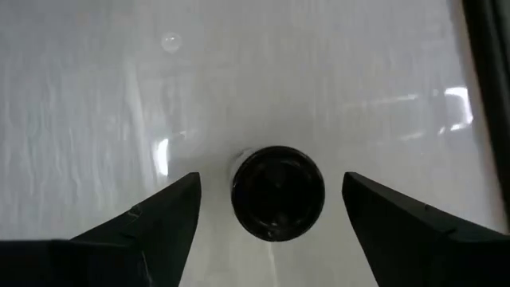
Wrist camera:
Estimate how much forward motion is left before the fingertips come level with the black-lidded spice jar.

The fingertips would draw even with the black-lidded spice jar after a forward move of 0.5 in.

